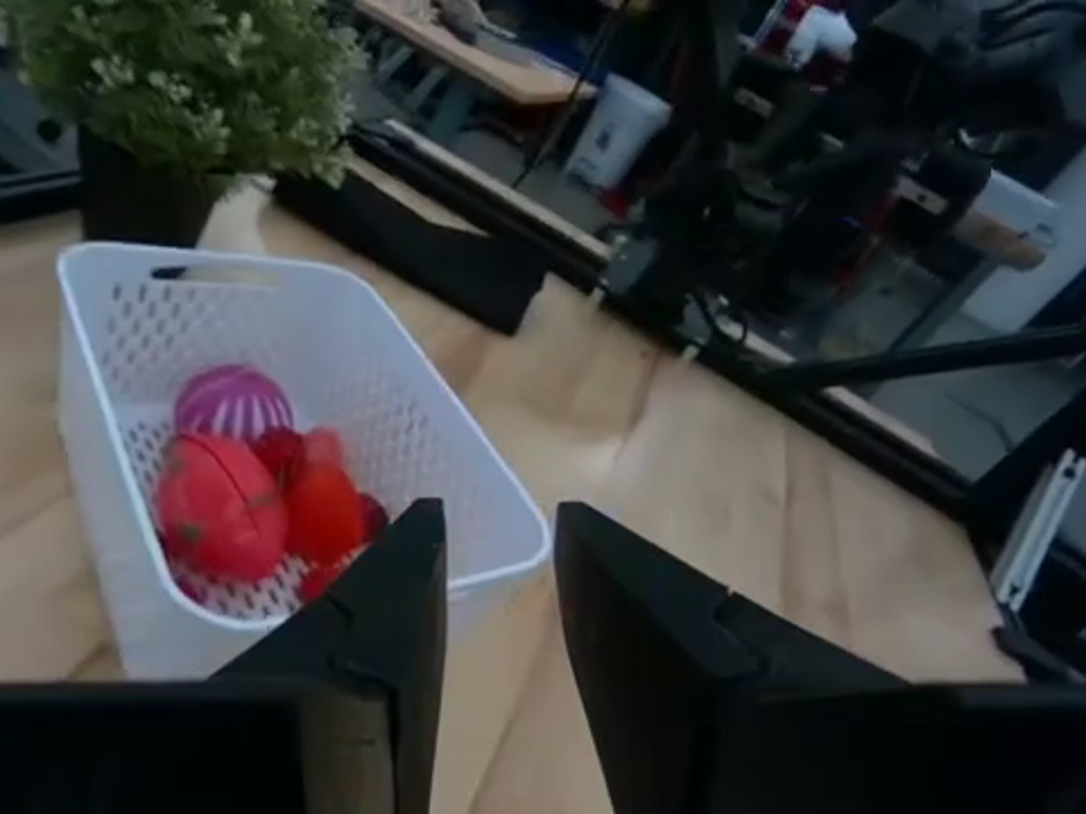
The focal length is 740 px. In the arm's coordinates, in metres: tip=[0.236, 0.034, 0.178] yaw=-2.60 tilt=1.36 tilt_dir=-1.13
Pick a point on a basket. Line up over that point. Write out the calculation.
Basket: at (412, 430)
Where the gripper would land: below the picture
Gap right in the picture ≈ 0.031 m
Gap up in the picture ≈ 0.199 m
Picture right, in the arm's axes = (cos(yaw), sin(yaw)) = (cos(-2.60), sin(-2.60)) = (-0.857, -0.516)
Picture up, in the arm's axes = (-sin(yaw), cos(yaw)) = (0.516, -0.857)
Move = gap right × picture right + gap up × picture up = 0.031 × (-0.857, -0.516) + 0.199 × (0.516, -0.857) = (0.076, -0.187) m
New position = tip + move = (0.236, 0.034) + (0.076, -0.187) = (0.312, -0.153) m
Distance to move = √(0.076² + (-0.187)²) = 0.202 m
Already lined up (within 0.02 m)? 0.202 ≥ 0.02, so no
